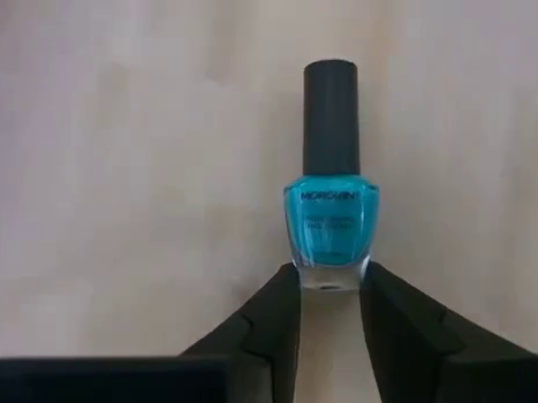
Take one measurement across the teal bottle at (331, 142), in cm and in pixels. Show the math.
Physical size ≈ 6.6 cm
Opposite edges: (331, 60), (331, 289)
Apparent size = 289 − 60 = 229 px
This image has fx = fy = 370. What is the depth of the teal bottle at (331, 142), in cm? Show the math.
Depth = focal length × physical size / apparent size = 370 × 6.6 / 229 = 10.7 cm
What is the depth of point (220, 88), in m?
0.120
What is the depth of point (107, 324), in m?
0.115
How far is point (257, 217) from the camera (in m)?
0.117
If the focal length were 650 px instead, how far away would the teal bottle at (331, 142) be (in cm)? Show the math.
Depth = focal length × physical size / apparent size = 650 × 6.6 / 229 = 18.7 cm
